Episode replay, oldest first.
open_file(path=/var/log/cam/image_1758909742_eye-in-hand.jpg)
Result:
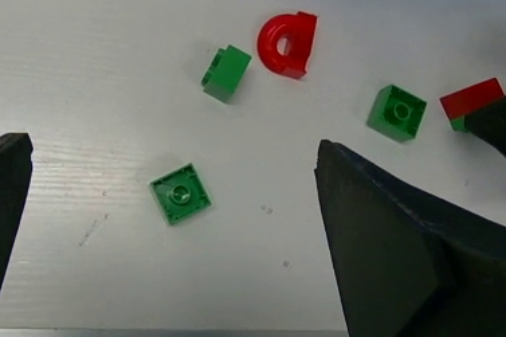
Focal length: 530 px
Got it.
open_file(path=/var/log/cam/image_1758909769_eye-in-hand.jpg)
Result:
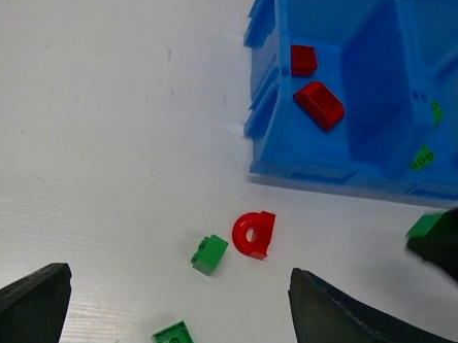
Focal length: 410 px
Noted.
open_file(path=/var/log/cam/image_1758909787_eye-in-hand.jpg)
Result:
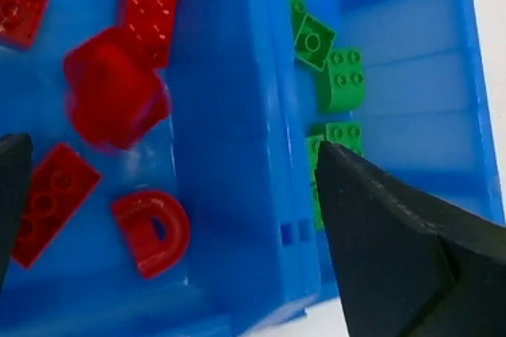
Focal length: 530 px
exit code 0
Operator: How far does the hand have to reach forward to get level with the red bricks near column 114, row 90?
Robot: Approximately 91 millimeters.
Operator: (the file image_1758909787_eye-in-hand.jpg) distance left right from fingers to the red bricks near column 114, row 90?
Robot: Looks like 34 millimeters to the left.
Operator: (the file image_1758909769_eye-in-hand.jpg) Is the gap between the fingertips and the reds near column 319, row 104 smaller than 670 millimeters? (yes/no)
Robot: yes
